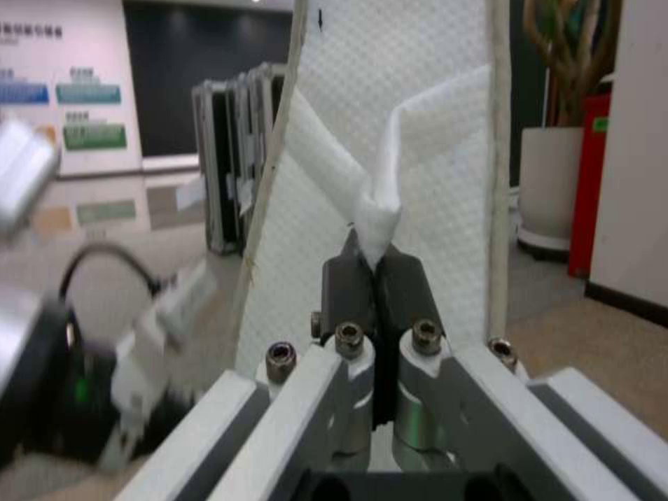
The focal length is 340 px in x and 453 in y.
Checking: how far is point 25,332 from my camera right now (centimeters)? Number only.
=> 14
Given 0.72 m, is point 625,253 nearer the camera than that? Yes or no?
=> No.
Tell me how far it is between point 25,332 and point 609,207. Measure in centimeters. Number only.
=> 155
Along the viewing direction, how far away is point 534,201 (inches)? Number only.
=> 65
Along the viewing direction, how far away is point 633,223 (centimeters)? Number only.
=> 114
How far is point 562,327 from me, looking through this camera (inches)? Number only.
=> 41
